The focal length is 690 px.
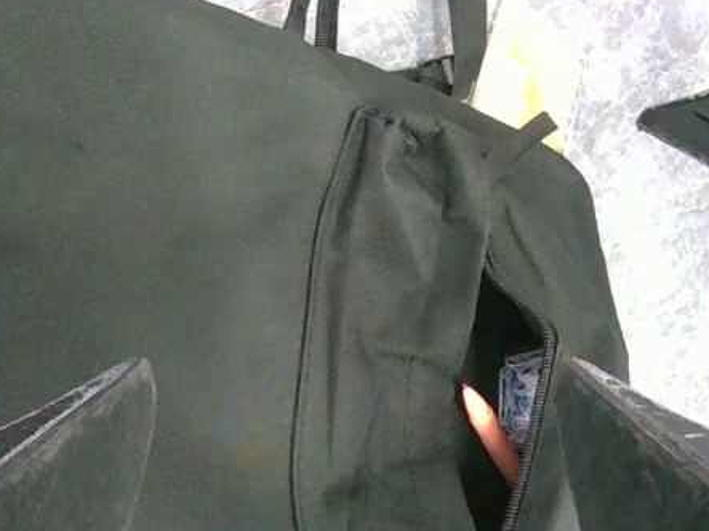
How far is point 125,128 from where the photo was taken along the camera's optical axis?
9.68 inches

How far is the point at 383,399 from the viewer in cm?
29.2

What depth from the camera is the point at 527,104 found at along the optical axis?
505mm

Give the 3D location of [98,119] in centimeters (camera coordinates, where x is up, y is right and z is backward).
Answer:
(5.0, -8.8, -24.1)

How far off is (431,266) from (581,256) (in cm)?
10.7

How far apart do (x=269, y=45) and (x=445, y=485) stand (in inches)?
7.40

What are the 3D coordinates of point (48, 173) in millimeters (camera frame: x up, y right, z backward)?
(31, -104, -238)

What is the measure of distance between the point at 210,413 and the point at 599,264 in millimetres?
223

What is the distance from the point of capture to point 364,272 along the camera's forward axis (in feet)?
0.948

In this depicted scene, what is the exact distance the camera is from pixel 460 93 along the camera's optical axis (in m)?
0.445

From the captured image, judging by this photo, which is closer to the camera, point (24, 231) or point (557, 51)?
point (24, 231)

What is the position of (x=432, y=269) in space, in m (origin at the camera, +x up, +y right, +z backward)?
(-0.002, 0.033, -0.288)

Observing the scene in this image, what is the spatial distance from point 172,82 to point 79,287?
0.079 m

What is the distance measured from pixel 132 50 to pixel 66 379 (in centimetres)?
11.4

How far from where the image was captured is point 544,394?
0.866ft

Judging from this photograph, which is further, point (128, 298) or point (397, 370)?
point (397, 370)

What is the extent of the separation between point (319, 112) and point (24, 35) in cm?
10.5

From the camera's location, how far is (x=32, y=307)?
233 millimetres

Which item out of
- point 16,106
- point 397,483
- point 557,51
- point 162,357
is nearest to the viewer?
point 16,106

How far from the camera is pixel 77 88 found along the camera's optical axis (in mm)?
235

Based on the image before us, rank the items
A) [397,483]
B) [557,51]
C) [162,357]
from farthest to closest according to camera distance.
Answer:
[557,51]
[397,483]
[162,357]

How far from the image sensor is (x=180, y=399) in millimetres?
253

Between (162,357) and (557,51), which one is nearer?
(162,357)
